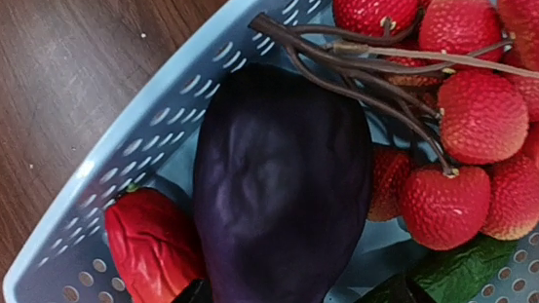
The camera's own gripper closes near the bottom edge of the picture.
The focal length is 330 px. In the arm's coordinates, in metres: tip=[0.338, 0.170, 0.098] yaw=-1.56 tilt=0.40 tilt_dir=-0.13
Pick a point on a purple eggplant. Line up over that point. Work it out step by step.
Purple eggplant: at (277, 209)
Where the gripper would land: (297, 273)
Error right in the picture ≈ -0.007 m
Error up in the picture ≈ 0.025 m
Picture right, in the arm's axes = (cos(yaw), sin(yaw)) = (cos(-1.56), sin(-1.56)) = (0.011, -1.000)
Picture up, in the arm's axes = (-sin(yaw), cos(yaw)) = (1.000, 0.011)
Move = error right × picture right + error up × picture up = -0.007 × (0.011, -1.000) + 0.025 × (1.000, 0.011) = (0.025, 0.007) m
Goal = tip + move = (0.338, 0.170) + (0.025, 0.007) = (0.363, 0.177) m
Distance to move = √(0.025² + 0.007²) = 0.026 m
Lined up to begin with (within 0.02 m)? 0.026 ≥ 0.02, so no
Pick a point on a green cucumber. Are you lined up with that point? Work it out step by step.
Green cucumber: at (447, 288)
Where the gripper would land: (297, 273)
Error right in the picture ≈ 0.076 m
Error up in the picture ≈ -0.031 m
Picture right, in the arm's axes = (cos(yaw), sin(yaw)) = (cos(-1.56), sin(-1.56)) = (0.011, -1.000)
Picture up, in the arm's axes = (-sin(yaw), cos(yaw)) = (1.000, 0.011)
Move = error right × picture right + error up × picture up = 0.076 × (0.011, -1.000) + (-0.031) × (1.000, 0.011) = (-0.030, -0.076) m
Goal = tip + move = (0.338, 0.170) + (-0.030, -0.076) = (0.308, 0.094) m
Distance to move = √((-0.030)² + (-0.076)²) = 0.082 m
Lined up (within 0.02 m)? 0.082 ≥ 0.02, so no
